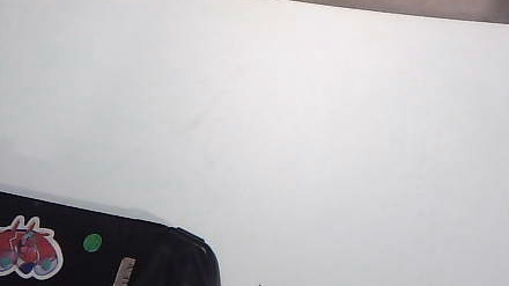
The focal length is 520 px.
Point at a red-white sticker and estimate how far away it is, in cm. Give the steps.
Position in the image: (26, 250)
Edges: (23, 217), (23, 277)
Size in the image = 277 - 217 = 60 px
Actual size ≈ 3.3 cm
Distance = focal length * actual size / size in the image = 520 * 3.3 / 60 = 28.6 cm
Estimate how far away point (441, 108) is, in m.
0.355
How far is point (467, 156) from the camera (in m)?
0.333
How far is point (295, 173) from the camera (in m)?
0.337
